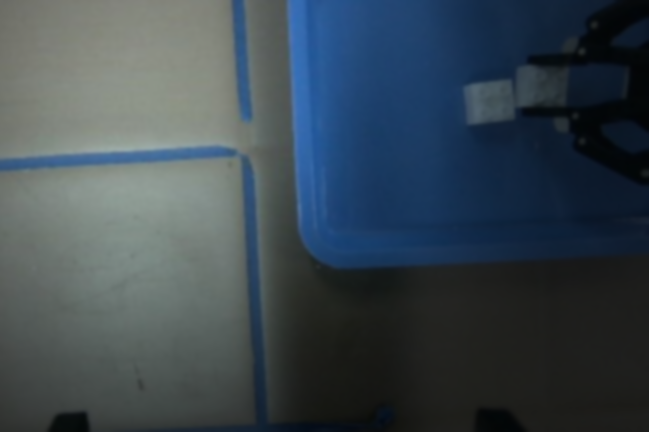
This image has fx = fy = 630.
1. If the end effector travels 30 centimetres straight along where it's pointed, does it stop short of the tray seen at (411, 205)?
yes
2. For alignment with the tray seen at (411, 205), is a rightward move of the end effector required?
yes
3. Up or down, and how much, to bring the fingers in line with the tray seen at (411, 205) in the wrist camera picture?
up: 0.6 centimetres
